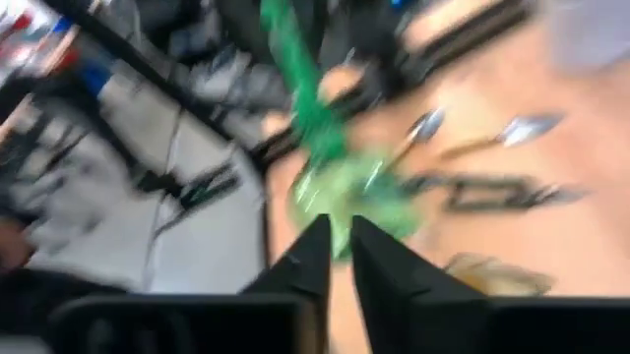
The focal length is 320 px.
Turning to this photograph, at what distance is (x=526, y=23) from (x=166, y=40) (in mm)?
632

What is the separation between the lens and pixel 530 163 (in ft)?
1.482

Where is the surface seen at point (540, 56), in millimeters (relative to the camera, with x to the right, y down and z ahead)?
(381, -198, 529)

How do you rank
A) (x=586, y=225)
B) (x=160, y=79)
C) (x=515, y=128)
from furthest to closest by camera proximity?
(x=160, y=79) > (x=515, y=128) > (x=586, y=225)

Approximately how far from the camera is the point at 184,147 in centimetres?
294.1

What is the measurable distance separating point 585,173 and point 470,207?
144 mm

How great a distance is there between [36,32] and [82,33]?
4918 millimetres

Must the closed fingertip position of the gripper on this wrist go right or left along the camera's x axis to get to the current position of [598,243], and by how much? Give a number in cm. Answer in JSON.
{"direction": "right", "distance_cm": 31.9}

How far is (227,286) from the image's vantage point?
1.783 metres

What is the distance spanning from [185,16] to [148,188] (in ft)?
2.116

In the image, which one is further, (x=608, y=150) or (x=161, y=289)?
(x=161, y=289)

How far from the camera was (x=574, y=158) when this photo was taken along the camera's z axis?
16.73 inches

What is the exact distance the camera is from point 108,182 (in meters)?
3.559

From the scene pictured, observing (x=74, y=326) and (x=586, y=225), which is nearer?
(x=74, y=326)

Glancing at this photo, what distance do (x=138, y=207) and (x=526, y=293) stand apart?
10.172ft

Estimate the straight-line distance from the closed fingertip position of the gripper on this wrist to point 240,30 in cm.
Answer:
18.3

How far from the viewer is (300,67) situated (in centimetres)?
20.3

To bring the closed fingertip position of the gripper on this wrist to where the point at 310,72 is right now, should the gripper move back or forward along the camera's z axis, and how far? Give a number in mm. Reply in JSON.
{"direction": "forward", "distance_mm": 97}

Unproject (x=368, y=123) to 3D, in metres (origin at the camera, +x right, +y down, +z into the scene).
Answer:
(0.115, -0.108, 0.668)

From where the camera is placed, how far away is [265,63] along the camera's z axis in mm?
244

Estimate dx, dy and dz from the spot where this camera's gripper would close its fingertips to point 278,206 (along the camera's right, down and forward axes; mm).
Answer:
(-86, 50, 574)

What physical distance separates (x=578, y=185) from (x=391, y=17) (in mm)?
391

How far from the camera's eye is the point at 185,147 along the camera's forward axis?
292.9 cm

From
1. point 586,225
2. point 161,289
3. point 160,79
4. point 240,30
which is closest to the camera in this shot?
point 240,30

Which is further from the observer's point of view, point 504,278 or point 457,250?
point 457,250

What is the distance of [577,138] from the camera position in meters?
0.436

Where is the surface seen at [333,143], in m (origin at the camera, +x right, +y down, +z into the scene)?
(0.013, -0.022, 0.216)
